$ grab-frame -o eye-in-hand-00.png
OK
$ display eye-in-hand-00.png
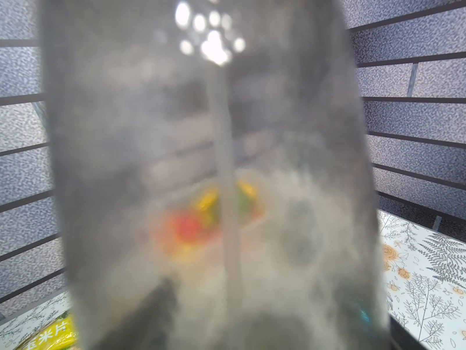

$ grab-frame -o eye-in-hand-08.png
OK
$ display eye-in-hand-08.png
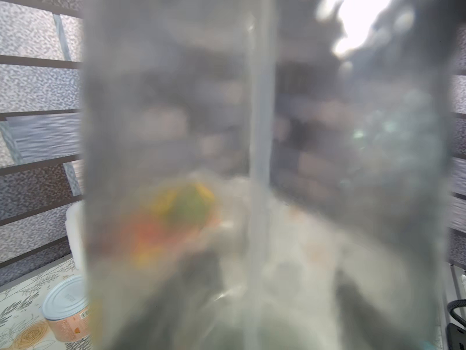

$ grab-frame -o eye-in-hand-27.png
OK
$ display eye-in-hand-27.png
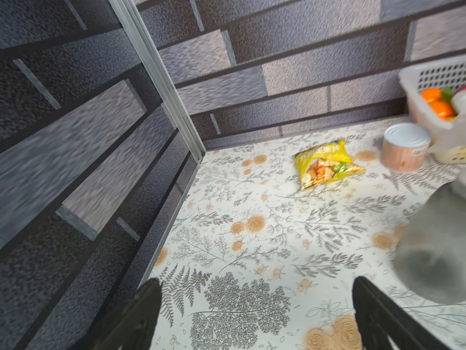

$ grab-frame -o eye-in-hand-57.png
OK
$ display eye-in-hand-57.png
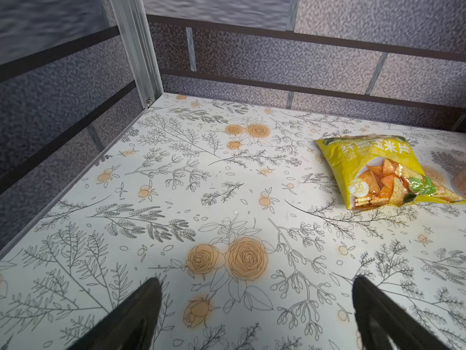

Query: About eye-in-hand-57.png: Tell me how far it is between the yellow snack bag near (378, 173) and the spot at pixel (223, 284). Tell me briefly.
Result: That's roughly 7.6 inches.
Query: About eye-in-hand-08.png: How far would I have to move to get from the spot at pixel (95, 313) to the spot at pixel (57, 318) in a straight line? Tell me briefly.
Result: Estimated: 2.3 inches.
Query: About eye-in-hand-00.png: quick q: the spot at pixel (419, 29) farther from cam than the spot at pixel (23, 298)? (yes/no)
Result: No
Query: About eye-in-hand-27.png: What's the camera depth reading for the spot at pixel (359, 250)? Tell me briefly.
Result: Around 11.5 inches.
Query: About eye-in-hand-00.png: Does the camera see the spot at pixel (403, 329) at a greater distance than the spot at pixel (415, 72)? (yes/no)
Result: No
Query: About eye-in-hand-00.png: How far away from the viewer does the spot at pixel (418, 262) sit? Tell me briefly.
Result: Around 14.7 inches.
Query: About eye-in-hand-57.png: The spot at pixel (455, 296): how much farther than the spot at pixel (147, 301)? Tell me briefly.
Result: The gap is 2.8 inches.
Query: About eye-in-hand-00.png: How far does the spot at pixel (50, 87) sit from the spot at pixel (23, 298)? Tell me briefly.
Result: Close to 17.5 inches.
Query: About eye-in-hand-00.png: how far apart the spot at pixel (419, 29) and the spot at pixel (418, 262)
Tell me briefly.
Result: Best guess: 19.0 inches.
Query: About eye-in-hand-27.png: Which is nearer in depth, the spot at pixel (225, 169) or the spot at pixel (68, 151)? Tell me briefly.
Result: Should be the spot at pixel (68, 151).
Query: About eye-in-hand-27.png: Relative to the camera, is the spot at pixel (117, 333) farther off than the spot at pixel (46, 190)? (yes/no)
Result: No
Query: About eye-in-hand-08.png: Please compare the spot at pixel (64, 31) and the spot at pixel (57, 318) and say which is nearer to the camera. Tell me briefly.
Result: The spot at pixel (57, 318) is closer to the camera.
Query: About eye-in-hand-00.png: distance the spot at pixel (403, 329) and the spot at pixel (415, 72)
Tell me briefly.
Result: 23.3 inches or so.
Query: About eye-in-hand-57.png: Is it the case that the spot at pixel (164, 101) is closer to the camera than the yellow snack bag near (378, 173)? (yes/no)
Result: No
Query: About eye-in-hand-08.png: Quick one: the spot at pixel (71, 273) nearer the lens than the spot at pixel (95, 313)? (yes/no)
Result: No
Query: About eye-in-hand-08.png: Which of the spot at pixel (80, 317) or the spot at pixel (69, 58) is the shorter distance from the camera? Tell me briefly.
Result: Looks like the spot at pixel (80, 317).
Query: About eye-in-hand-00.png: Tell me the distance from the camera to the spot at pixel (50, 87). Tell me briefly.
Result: Its depth is about 15.6 inches.
